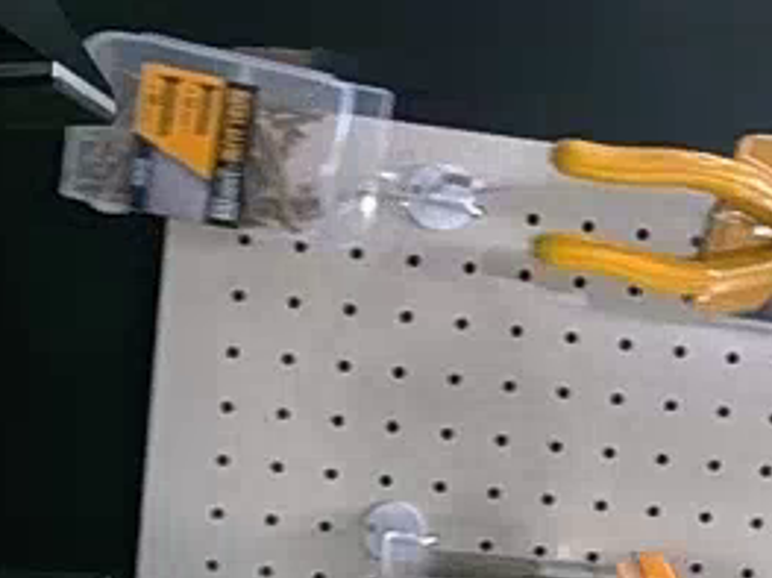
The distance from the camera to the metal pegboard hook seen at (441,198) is 0.331 m.
